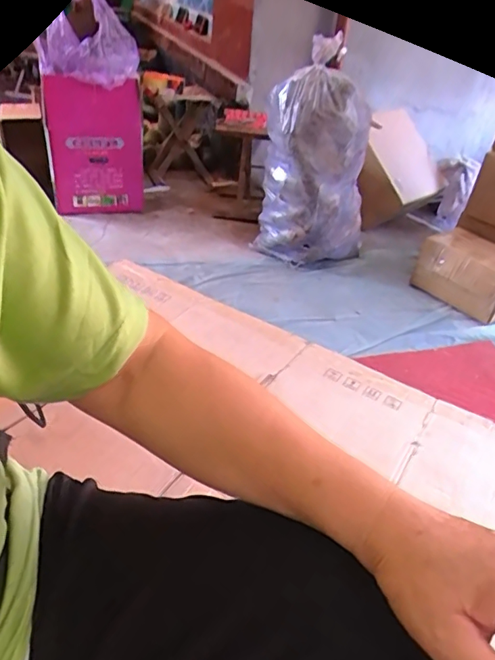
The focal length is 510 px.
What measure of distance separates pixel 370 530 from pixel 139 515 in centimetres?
20.0

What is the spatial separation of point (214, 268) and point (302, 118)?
0.491 m

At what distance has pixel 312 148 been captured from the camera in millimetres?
1402

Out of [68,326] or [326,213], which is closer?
[68,326]

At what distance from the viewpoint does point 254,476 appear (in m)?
0.304

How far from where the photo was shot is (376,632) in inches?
12.15

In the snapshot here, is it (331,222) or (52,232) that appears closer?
(52,232)

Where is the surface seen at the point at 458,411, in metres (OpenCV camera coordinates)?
(0.443, 0.171, 1.062)

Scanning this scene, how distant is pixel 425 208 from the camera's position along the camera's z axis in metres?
2.222

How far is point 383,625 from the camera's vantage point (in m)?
0.309

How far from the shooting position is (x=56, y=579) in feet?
1.162

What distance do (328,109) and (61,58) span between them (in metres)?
0.802

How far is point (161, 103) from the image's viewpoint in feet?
6.253

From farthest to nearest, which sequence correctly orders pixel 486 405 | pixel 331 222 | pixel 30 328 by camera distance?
pixel 331 222 > pixel 486 405 > pixel 30 328

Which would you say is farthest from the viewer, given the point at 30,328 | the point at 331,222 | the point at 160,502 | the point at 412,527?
the point at 331,222

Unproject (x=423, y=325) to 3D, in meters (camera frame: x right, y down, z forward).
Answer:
(0.472, -0.012, 1.355)

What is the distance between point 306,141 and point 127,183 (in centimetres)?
70.1

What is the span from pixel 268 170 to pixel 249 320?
556mm

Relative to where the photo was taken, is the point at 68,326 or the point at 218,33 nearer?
the point at 68,326

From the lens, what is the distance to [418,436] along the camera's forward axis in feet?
3.455

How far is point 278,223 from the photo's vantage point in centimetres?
152.6

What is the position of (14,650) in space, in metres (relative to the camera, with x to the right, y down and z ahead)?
(-0.143, 0.196, 0.310)

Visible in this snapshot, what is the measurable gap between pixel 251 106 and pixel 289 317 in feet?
2.963
